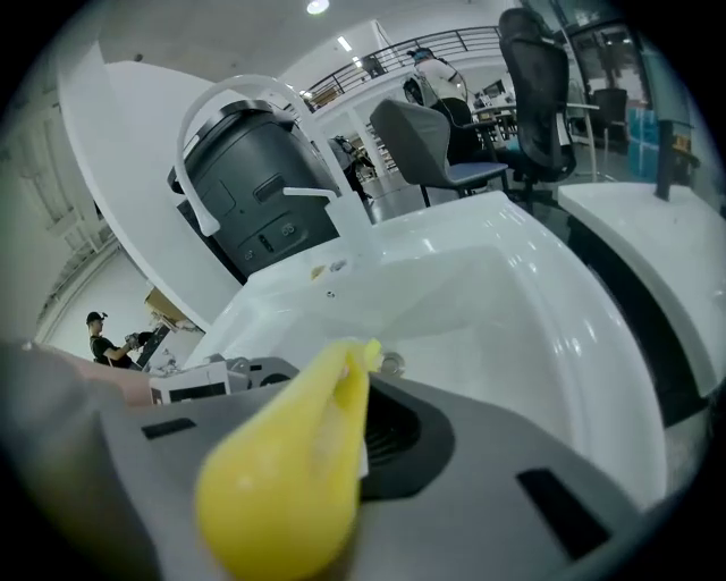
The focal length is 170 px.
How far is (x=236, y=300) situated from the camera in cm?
45.8

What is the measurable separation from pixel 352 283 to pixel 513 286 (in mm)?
240

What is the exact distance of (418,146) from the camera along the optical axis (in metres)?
0.54

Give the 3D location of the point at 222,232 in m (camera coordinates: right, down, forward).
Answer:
(-0.553, -0.239, 0.597)

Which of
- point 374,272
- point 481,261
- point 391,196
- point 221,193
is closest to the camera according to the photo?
point 481,261

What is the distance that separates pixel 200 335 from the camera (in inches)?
27.39

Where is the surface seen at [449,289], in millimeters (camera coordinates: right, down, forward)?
(153, 2, 254)

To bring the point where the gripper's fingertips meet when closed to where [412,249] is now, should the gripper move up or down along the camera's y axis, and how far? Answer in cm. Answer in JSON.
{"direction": "up", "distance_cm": 11.6}

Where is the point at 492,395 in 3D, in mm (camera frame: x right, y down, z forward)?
(175, 135, 160)

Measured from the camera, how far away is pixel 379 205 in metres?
2.59

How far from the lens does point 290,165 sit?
49.4 centimetres

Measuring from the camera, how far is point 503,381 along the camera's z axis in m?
0.16

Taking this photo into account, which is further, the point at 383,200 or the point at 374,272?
the point at 383,200

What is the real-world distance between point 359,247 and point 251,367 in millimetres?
227

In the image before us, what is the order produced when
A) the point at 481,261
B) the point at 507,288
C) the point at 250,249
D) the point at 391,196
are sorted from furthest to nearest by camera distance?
1. the point at 391,196
2. the point at 250,249
3. the point at 481,261
4. the point at 507,288

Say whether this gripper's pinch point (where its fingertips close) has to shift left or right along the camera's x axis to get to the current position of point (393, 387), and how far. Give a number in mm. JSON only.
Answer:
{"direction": "right", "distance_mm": 26}

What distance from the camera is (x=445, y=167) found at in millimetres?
535

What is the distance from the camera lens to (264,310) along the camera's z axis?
439 mm

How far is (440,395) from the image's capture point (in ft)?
0.22

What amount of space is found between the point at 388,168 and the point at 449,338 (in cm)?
517.0

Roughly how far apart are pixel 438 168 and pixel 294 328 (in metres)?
0.75

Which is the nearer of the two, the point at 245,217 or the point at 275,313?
the point at 275,313

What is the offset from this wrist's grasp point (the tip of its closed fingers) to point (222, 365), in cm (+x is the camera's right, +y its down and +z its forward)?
(-11.4, 1.8, 2.0)

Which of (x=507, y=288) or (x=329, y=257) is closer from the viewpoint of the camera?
(x=507, y=288)

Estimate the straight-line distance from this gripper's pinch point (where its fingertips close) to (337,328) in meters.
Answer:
0.28

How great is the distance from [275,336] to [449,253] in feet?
1.22

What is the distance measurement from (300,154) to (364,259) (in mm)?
541
